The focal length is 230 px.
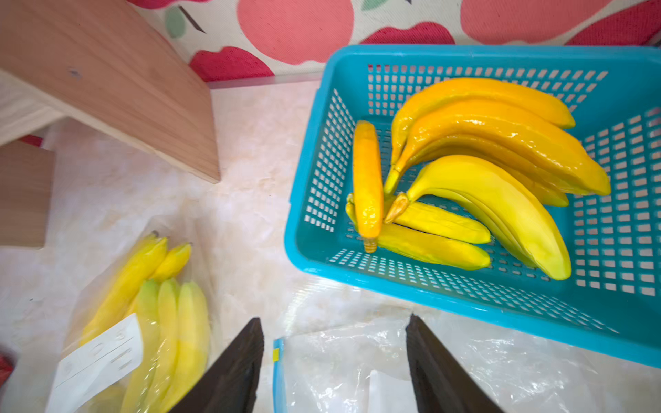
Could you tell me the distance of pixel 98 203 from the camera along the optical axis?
1.489 ft

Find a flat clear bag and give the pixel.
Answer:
(357, 361)

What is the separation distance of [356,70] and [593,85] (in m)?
0.26

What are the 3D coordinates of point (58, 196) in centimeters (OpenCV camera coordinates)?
(-57.0, -0.5, 48.0)

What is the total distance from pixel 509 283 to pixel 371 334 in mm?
179

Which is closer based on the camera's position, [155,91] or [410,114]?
[410,114]

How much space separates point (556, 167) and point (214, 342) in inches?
18.18

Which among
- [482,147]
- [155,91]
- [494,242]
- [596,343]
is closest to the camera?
[596,343]

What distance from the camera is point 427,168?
0.25m

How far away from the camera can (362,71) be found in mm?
301

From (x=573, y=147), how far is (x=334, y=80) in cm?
25.2

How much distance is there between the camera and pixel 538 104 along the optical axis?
232mm

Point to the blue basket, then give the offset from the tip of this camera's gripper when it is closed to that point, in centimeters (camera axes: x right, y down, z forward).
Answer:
[315,171], offset (-2.0, -8.1, 18.0)

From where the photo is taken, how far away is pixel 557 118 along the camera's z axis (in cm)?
22.8

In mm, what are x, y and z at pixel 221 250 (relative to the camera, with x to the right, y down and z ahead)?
(-179, 77, 376)

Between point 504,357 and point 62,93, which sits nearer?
point 62,93

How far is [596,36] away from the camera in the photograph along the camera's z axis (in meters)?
0.34

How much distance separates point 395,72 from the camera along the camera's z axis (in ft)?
0.97

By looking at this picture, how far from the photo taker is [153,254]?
319mm
